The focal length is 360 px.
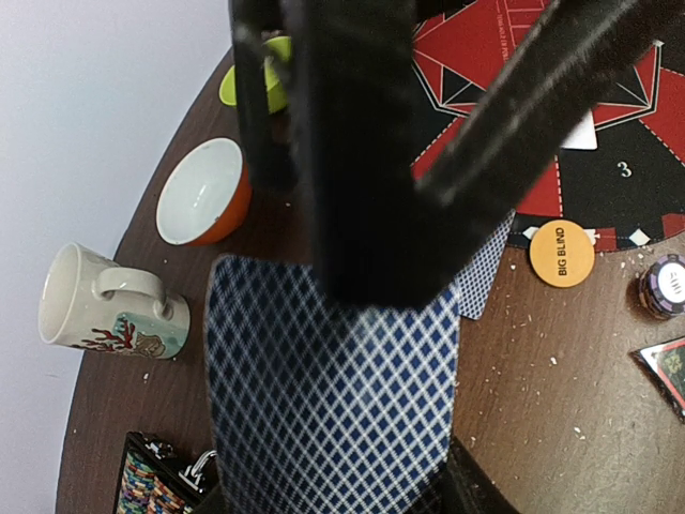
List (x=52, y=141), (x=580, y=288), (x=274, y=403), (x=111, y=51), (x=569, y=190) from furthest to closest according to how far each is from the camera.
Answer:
(x=111, y=51)
(x=52, y=141)
(x=569, y=190)
(x=580, y=288)
(x=274, y=403)

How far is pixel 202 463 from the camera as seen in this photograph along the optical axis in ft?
0.87

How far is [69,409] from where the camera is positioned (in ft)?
1.32

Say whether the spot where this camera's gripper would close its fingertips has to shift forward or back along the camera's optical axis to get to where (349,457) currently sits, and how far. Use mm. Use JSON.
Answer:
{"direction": "back", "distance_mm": 24}

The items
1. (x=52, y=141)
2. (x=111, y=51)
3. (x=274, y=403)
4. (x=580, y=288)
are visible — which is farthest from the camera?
(x=111, y=51)

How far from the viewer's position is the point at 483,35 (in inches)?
12.51

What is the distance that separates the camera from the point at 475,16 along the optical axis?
332 mm

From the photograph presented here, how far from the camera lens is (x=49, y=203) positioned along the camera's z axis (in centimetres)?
35.7

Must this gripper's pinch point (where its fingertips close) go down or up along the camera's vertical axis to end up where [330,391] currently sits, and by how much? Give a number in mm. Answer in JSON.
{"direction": "up", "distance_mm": 27}

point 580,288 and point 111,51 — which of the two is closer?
point 580,288

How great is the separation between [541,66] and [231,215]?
1.005 ft

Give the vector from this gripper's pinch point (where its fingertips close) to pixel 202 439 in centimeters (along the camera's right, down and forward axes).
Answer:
(-14.3, 11.0, 20.1)

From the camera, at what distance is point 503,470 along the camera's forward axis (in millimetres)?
198

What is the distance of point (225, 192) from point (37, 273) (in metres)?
0.30

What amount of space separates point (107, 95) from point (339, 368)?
0.54m

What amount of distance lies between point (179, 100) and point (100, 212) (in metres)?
0.22

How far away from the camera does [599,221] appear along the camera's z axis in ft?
0.72

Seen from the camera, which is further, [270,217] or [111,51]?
[111,51]

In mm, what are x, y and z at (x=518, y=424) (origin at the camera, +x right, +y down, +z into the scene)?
(109, 103, 205)

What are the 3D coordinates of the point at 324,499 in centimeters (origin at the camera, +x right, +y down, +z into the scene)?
(-0.6, 5.1, 6.8)

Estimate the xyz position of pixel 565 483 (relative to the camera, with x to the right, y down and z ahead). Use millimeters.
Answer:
(139, 141, 178)

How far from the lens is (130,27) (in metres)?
0.38

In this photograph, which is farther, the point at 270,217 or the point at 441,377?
the point at 270,217

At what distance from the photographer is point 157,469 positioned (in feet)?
0.86

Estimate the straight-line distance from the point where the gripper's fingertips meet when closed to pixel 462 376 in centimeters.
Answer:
15.8

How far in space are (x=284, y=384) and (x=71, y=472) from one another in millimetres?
582

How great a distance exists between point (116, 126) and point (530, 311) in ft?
1.80
